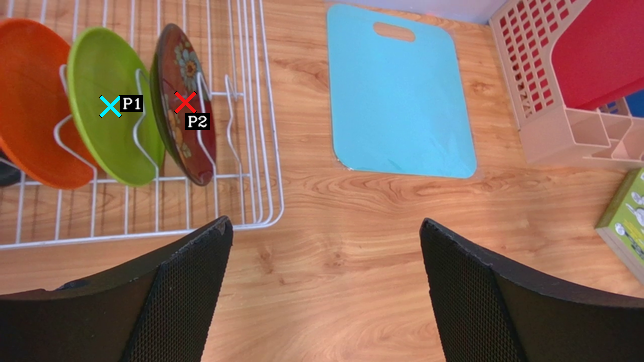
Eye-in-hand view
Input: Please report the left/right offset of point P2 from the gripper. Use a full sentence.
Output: The horizontal offset in the image from the tool tip to point P2 is 13.7 centimeters left.
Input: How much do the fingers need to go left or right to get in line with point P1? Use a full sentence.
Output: The lateral move that lines the hand up with point P1 is 19.6 centimeters left.
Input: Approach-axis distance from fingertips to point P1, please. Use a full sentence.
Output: Measured along the approach axis, the fingertips are short of point P1 by 15.8 centimeters.
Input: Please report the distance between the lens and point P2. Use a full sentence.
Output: In this image, the depth of point P2 is roughly 31.5 centimeters.
